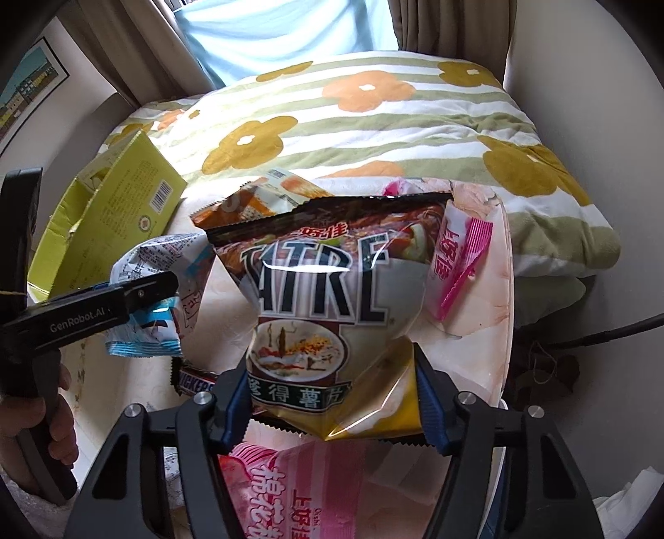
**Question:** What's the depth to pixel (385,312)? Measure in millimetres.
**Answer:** 84 mm

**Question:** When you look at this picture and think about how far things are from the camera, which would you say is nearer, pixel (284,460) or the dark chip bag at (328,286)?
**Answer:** the dark chip bag at (328,286)

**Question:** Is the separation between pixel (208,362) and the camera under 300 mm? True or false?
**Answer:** true

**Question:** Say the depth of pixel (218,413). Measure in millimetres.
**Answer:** 69 mm

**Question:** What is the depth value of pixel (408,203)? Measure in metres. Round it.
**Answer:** 0.10 m

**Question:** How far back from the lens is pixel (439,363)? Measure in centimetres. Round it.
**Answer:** 16 cm

